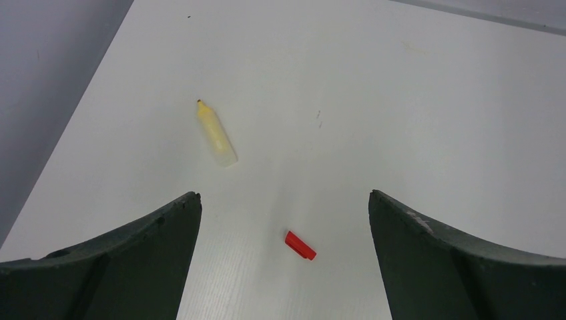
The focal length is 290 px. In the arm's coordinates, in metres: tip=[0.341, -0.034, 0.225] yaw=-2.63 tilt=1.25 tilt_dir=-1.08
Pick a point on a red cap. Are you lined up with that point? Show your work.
Red cap: at (294, 241)
Going straight down, the gripper lands at: (278, 238)
Gap right in the picture ≈ 0.019 m
Gap up in the picture ≈ -0.004 m
Picture right, in the arm's axes = (cos(yaw), sin(yaw)) = (cos(-2.63), sin(-2.63)) = (-0.872, -0.490)
Picture up, in the arm's axes = (-sin(yaw), cos(yaw)) = (0.490, -0.872)
Move = gap right · picture right + gap up · picture up = 0.019 · (-0.872, -0.490) + (-0.004) · (0.490, -0.872) = (-0.019, -0.006) m
Target = tip + move = (0.341, -0.034) + (-0.019, -0.006) = (0.322, -0.040) m
Length of the move = √((-0.019)² + (-0.006)²) = 0.01992 m
Lined up (within 0.02 m)? 0.01992 < 0.02, so yes
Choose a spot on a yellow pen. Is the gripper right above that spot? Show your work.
Yellow pen: at (217, 138)
Going straight down, the gripper lands at: (278, 238)
Gap right in the picture ≈ -0.079 m
Gap up in the picture ≈ 0.126 m
Picture right, in the arm's axes = (cos(yaw), sin(yaw)) = (cos(-2.63), sin(-2.63)) = (-0.872, -0.490)
Picture up, in the arm's axes = (-sin(yaw), cos(yaw)) = (0.490, -0.872)
Move = gap right · picture right + gap up · picture up = -0.079 · (-0.872, -0.490) + 0.126 · (0.490, -0.872) = (0.131, -0.071) m
Target = tip + move = (0.341, -0.034) + (0.131, -0.071) = (0.472, -0.105) m
Length of the move = √(0.131² + (-0.071)²) = 0.149 m
Lined up (within 0.02 m)? 0.149 ≥ 0.02, so no
